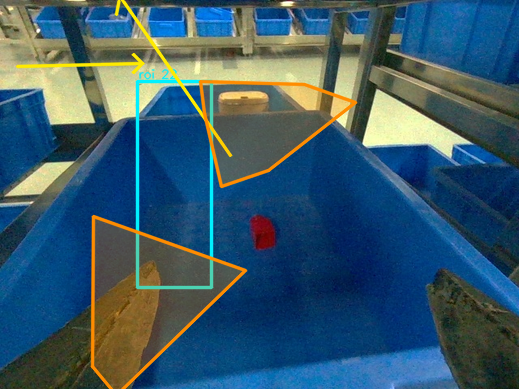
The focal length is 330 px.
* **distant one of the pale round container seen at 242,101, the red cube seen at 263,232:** The pale round container
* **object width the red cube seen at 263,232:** 40 millimetres
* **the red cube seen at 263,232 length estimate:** 56 millimetres
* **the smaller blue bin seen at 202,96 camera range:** 970 millimetres
